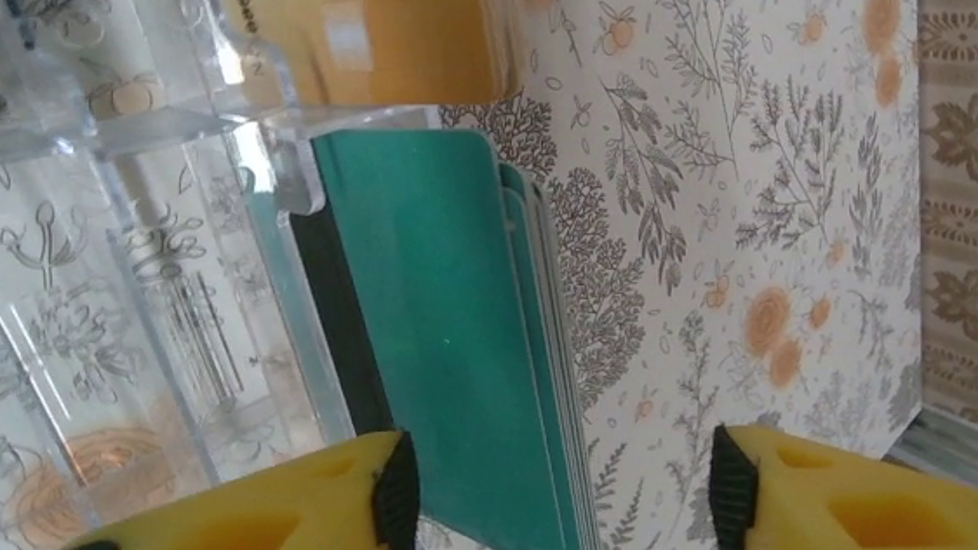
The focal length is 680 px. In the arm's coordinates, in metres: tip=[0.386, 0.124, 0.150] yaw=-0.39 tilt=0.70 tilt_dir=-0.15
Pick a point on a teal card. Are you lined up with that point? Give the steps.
Teal card: at (449, 342)
Where the gripper would land, going straight down: (426, 354)
Error right in the picture ≈ 0.002 m
Error up in the picture ≈ 0.002 m
Picture right, in the arm's axes = (cos(yaw), sin(yaw)) = (cos(-0.39), sin(-0.39)) = (0.925, -0.380)
Picture up, in the arm's axes = (-sin(yaw), cos(yaw)) = (0.380, 0.925)
Move = error right * picture right + error up * picture up = 0.002 * (0.925, -0.380) + 0.002 * (0.380, 0.925) = (0.003, 0.001) m
Goal = tip + move = (0.386, 0.124) + (0.003, 0.001) = (0.389, 0.125) m
Distance to move = sqrt(0.003^2 + 0.001^2) = 0.003 m
Lined up (within 0.02 m)? 0.003 < 0.02, so yes
